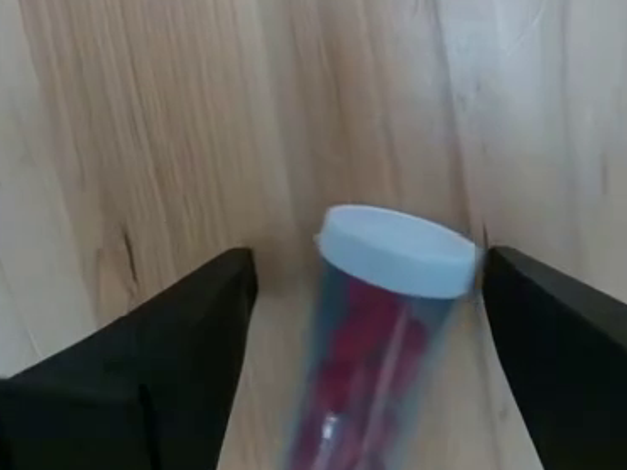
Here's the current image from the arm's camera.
Give the fingertip-relative position of the white-capped red vial at (379, 327), gripper frame.
Answer: 0.001 m right, 0.006 m down, 0.011 m back.
